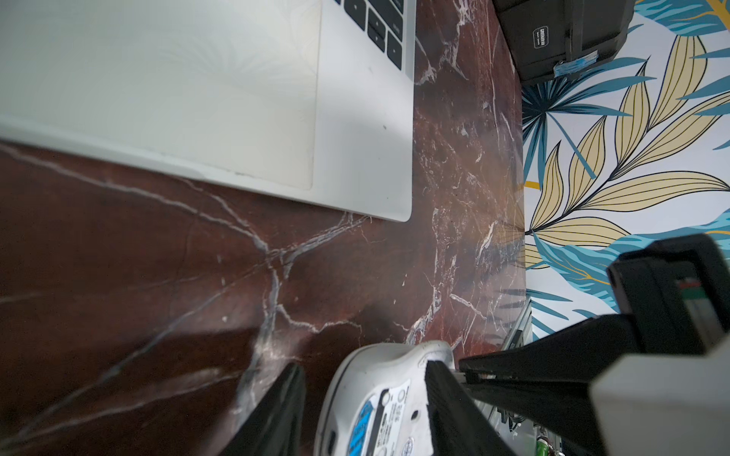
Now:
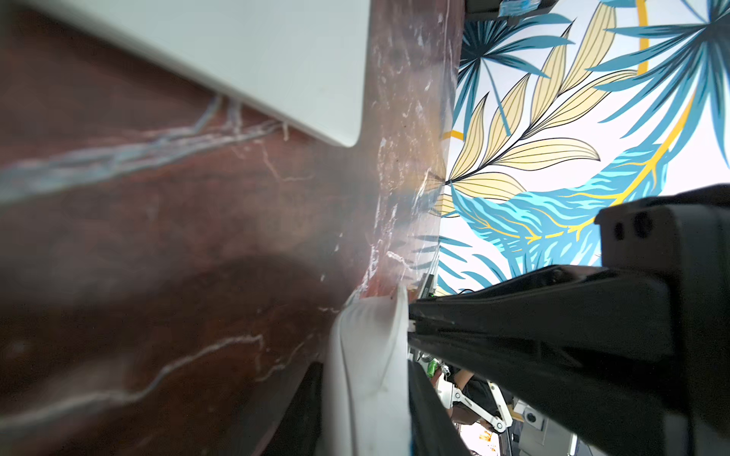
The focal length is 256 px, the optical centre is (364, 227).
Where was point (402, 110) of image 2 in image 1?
[451, 185]
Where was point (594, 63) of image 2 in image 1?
[688, 91]
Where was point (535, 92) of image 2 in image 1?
[617, 132]
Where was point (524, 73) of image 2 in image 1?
[598, 116]
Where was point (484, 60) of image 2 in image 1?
[549, 114]
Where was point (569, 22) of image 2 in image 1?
[643, 61]
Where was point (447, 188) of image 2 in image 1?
[529, 238]
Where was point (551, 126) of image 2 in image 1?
[647, 162]
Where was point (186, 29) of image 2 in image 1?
[340, 196]
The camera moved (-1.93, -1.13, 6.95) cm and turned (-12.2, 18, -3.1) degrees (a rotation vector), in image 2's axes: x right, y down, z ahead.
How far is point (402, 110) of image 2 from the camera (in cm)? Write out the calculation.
Same point in image 1: (451, 185)
Lens distortion: small, but non-square pixels can throw off triangulation
Estimated depth ≈ 19.5 cm
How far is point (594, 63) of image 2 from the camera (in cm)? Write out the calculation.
Same point in image 1: (688, 91)
Lens distortion: small, but non-square pixels can throw off triangulation
Estimated depth ≈ 56.5 cm
